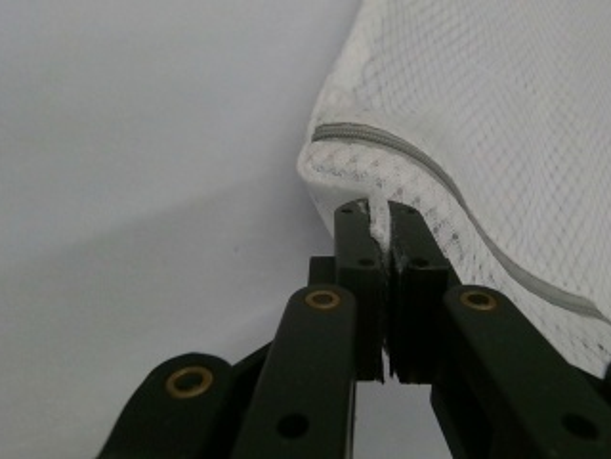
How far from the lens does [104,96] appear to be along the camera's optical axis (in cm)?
14.4

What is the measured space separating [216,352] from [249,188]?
5.7cm

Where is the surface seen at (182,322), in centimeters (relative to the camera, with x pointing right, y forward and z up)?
(-3.6, 12.5, -2.7)

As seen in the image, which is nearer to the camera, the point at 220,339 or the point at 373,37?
the point at 220,339

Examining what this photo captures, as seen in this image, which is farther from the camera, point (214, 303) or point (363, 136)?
point (363, 136)

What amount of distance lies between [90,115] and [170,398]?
11.6 cm

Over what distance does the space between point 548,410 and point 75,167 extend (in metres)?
0.137

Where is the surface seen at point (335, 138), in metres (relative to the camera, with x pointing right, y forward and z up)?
(0.012, 0.160, 0.035)

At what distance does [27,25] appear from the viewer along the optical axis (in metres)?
0.146

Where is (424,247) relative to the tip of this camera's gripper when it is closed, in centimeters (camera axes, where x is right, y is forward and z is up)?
(0.8, -2.5, -0.2)

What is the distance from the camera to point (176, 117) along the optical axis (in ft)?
0.492

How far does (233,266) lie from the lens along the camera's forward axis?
0.136 m

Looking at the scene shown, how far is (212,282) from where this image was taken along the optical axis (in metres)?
0.132

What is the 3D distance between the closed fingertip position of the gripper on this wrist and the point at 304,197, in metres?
0.046

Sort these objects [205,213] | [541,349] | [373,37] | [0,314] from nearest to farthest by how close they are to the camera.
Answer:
[541,349] < [0,314] < [205,213] < [373,37]

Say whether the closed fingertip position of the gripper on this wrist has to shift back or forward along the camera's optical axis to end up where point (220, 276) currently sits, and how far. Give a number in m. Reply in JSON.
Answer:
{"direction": "forward", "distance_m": 0.022}

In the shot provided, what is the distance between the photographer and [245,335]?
128mm

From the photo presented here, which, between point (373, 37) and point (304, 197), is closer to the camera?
point (304, 197)

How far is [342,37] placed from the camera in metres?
0.194

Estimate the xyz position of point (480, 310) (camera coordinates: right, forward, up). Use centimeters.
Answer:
(3.0, 7.0, -1.4)

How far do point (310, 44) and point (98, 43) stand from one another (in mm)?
84

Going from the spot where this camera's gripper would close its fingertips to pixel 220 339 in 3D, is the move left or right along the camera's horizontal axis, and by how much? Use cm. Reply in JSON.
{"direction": "left", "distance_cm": 4.2}

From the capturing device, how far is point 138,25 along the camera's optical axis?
16.0cm

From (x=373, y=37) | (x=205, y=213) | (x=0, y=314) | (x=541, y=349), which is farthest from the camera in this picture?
(x=373, y=37)

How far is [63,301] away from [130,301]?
0.66 inches

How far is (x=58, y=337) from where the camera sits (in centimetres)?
11.4

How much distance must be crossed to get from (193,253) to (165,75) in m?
0.069
